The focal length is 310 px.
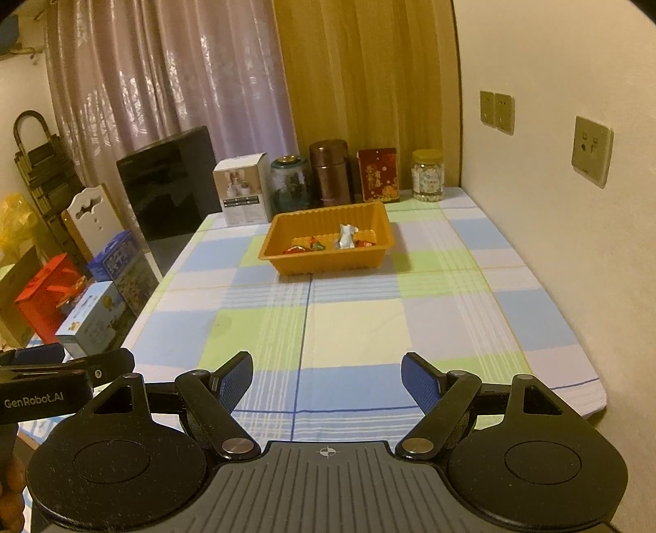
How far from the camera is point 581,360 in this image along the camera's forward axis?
348mm

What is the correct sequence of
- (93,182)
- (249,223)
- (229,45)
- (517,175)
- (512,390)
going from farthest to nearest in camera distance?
(93,182)
(229,45)
(249,223)
(517,175)
(512,390)

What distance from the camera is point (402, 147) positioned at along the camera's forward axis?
836 millimetres

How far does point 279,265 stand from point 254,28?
4.722 ft

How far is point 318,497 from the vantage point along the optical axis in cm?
4.3

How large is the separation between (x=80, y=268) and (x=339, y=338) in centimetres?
132.6

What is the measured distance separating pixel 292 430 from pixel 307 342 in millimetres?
155

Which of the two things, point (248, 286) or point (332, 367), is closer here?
point (332, 367)

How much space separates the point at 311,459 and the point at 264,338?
0.467 metres

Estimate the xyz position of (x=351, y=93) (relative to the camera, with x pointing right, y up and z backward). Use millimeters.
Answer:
(64, 531, -738)

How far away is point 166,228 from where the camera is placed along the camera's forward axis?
1085 millimetres

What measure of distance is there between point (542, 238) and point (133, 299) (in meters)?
1.260

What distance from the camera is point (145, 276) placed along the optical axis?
1.075 meters

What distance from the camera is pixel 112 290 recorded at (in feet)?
2.842

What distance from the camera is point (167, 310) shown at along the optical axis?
1.957ft

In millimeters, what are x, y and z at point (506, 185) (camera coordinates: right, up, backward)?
(411, 226, -599)

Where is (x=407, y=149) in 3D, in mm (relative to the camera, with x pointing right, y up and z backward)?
(236, 400, -838)

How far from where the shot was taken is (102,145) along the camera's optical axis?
4.924 feet

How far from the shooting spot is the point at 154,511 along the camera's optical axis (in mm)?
34

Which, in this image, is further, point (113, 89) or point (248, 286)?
point (113, 89)

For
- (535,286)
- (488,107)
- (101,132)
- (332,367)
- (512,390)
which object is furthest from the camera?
(101,132)

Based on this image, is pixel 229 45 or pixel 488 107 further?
pixel 229 45

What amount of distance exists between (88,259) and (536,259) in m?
1.742
